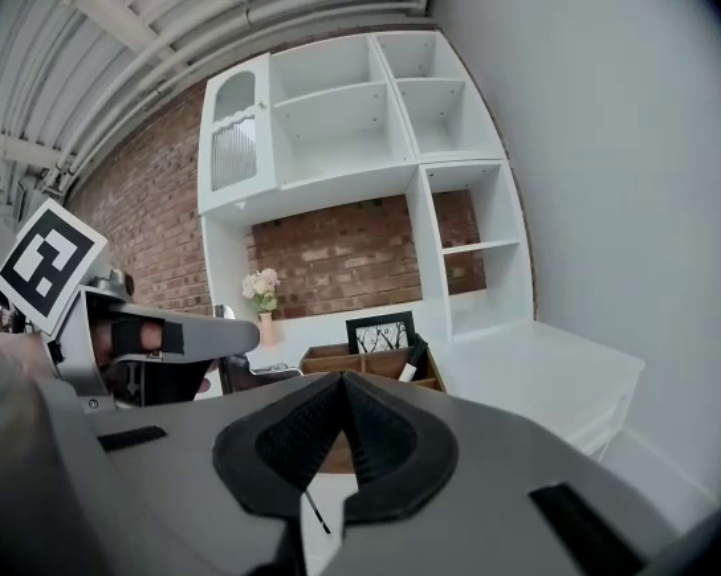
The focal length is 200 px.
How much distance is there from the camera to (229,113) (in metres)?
0.475

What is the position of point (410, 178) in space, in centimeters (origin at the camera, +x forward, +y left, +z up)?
(59.2, -16.7, 35.5)

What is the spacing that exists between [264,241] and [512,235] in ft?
3.181

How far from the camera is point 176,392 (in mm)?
112

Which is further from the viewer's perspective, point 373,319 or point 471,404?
point 373,319

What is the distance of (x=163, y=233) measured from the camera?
2.814ft

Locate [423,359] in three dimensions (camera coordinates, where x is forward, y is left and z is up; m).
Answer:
(0.280, -0.092, -0.104)

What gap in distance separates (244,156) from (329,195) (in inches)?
12.16

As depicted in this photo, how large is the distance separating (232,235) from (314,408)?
80.4 cm

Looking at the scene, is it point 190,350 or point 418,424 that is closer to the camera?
point 418,424

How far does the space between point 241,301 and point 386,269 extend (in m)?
0.596

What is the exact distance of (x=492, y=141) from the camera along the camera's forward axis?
486mm

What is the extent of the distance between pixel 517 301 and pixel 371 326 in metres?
0.542

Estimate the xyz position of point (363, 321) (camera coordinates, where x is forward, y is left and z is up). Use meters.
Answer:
(0.335, -0.006, -0.056)

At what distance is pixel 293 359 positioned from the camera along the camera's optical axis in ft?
1.895

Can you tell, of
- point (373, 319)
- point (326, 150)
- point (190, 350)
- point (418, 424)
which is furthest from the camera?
point (326, 150)

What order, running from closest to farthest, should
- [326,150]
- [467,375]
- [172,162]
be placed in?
[467,375]
[326,150]
[172,162]

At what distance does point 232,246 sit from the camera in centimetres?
66.7

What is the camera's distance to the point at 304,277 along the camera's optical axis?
854 millimetres

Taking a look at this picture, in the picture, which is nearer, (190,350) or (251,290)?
(190,350)

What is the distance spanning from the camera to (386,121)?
2.006ft

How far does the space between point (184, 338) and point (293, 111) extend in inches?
30.81

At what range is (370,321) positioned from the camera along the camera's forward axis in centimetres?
33.5
